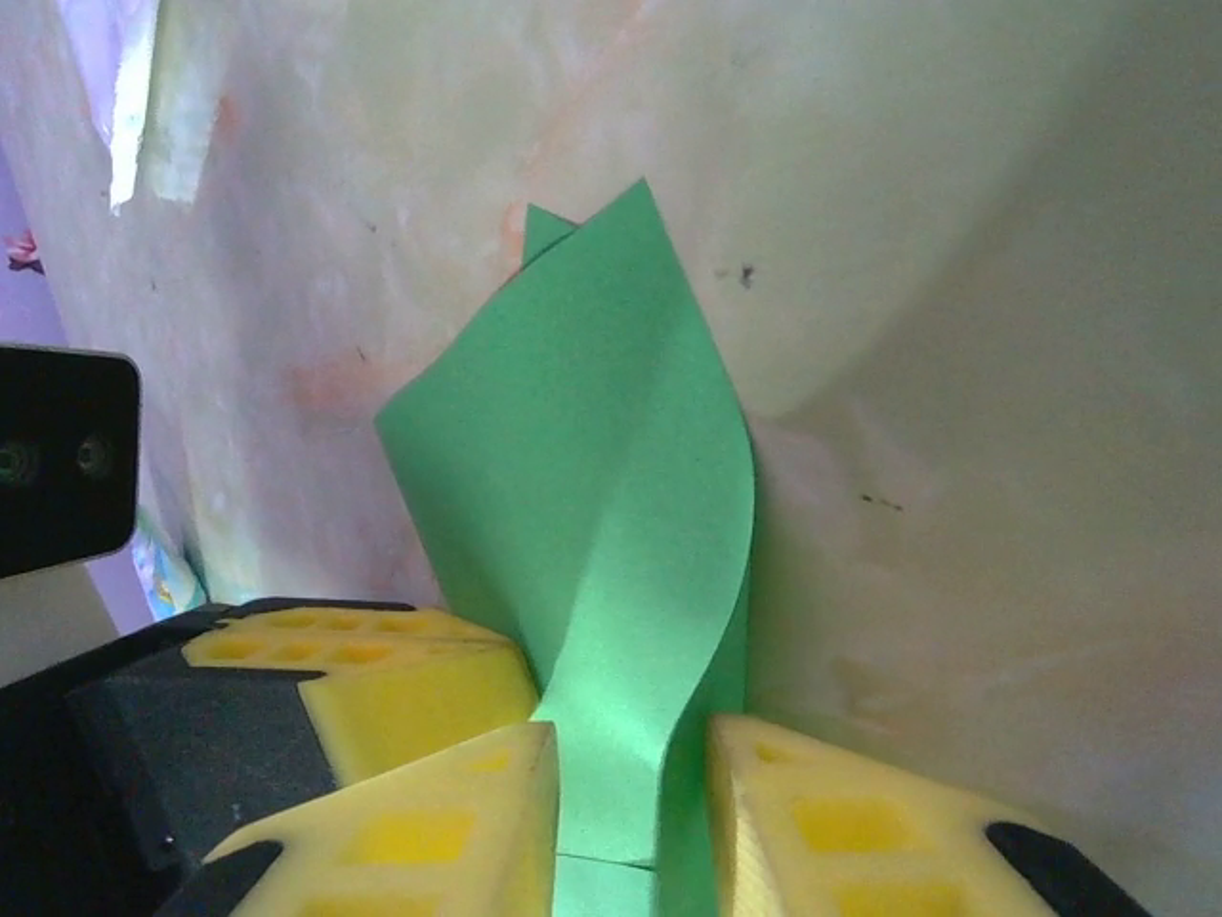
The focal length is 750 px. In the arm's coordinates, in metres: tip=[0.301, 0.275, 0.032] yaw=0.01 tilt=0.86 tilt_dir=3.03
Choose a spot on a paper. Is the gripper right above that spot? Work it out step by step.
Paper: pixel (569, 447)
Spot straight below the gripper: (718, 694)
Error right in the picture ≈ -0.031 m
Error up in the picture ≈ 0.028 m
Picture right, in the arm's axes = (cos(yaw), sin(yaw)) = (cos(0.01), sin(0.01)) = (1.000, 0.010)
Picture up, in the arm's axes = (-sin(yaw), cos(yaw)) = (-0.010, 1.000)
Move = error right × picture right + error up × picture up = -0.031 × (1.000, 0.010) + 0.028 × (-0.010, 1.000) = (-0.031, 0.028) m
Target = tip + move = (0.301, 0.275) + (-0.031, 0.028) = (0.270, 0.303) m
Distance to move = √((-0.031)² + 0.028²) = 0.042 m
Lined up (within 0.02 m)? 0.042 ≥ 0.02, so no
